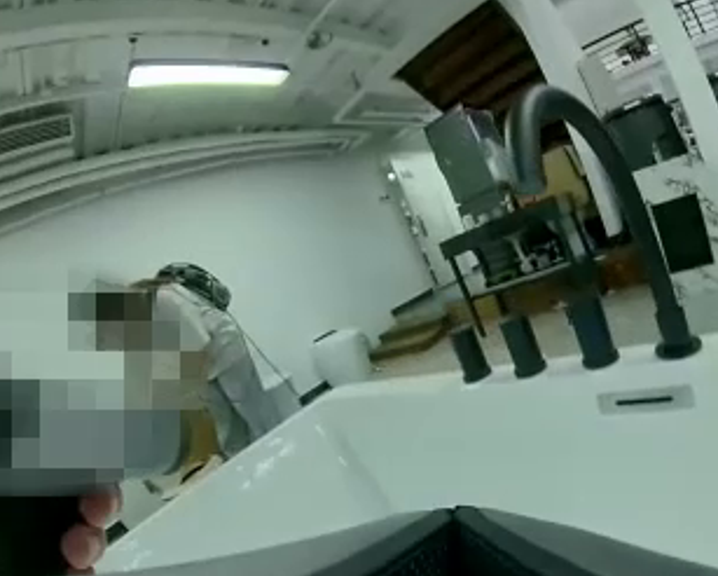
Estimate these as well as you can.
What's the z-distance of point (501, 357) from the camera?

From the viewpoint of this photo, point (501, 357) is 2105 mm away.

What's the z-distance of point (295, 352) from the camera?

From the viewpoint of this photo, point (295, 352) is 3532 mm away.

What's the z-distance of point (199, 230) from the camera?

From the viewpoint of this photo, point (199, 230) is 3345 mm away.

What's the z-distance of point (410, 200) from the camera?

From the viewpoint of this photo, point (410, 200) is 5030 mm away.

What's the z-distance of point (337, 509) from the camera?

From the viewpoint of this photo, point (337, 509) is 708 mm away.

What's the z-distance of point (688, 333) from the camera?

From the viewpoint of this photo, point (688, 333) is 265 mm away.

